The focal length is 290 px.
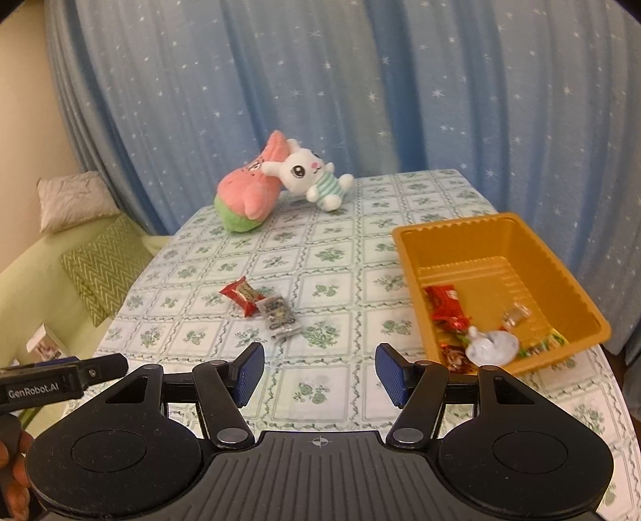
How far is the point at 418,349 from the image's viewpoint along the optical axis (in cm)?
33.0

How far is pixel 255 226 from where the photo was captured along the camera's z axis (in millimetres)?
658

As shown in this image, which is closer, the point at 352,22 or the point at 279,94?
the point at 352,22

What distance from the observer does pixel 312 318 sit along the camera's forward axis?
0.409 m

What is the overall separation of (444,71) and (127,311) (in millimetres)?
930

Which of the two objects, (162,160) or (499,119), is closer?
(499,119)

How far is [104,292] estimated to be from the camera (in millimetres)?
1047

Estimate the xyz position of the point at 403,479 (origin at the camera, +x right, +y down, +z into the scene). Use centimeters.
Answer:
(1.5, 3.6, 4.4)

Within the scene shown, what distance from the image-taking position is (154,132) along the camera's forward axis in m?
1.029

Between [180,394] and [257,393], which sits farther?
[257,393]

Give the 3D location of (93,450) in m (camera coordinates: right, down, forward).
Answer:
(-0.047, 0.036, 0.041)

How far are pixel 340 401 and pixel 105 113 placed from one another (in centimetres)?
156.5

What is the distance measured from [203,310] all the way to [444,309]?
369 mm

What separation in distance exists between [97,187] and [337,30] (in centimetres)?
129.4

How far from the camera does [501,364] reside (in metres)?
0.218

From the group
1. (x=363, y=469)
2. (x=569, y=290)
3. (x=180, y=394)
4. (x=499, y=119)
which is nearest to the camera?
(x=363, y=469)

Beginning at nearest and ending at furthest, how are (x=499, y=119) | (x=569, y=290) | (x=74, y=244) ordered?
(x=569, y=290), (x=499, y=119), (x=74, y=244)

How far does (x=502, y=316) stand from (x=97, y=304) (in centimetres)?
142.5

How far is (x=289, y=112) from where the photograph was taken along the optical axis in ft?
2.639

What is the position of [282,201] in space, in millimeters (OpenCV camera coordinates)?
(-97, -200, 772)

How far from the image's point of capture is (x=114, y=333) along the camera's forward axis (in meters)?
0.468

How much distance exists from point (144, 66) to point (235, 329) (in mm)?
1136

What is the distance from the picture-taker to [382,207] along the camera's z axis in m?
0.615
